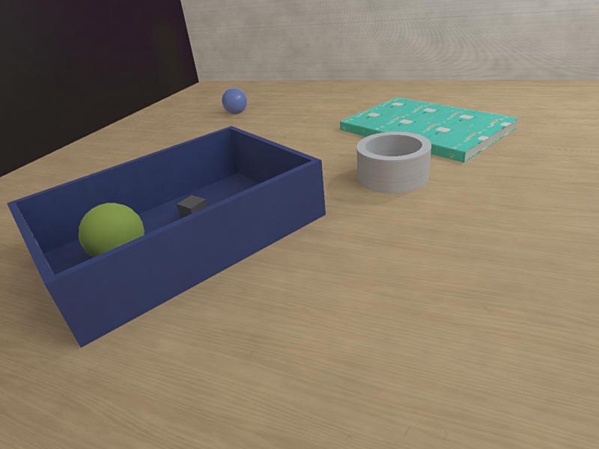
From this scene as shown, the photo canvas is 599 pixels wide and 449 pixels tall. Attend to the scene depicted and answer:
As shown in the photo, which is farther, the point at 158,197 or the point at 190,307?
the point at 158,197

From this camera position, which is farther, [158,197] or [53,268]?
[158,197]

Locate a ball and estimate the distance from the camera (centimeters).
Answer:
(234,101), 87.4 centimeters

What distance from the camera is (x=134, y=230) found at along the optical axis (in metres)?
0.449

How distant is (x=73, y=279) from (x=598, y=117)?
2.653 feet

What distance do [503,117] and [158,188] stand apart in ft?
1.850

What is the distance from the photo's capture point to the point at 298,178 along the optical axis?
18.29 inches

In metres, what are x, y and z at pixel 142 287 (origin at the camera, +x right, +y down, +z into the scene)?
(-0.148, 0.060, 0.387)

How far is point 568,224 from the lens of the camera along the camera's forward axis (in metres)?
0.450

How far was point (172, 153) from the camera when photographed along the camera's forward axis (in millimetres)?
562

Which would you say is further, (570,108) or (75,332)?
(570,108)

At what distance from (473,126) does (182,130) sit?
22.00 inches

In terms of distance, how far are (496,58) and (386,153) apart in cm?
50.1

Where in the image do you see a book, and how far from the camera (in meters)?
[435,124], 0.693 meters

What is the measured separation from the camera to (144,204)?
1.845 ft

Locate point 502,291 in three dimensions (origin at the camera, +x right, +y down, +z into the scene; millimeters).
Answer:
(186, 61, 376)

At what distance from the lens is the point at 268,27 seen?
106.4 centimetres

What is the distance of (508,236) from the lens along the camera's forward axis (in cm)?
44.4

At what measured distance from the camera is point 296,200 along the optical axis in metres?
0.476
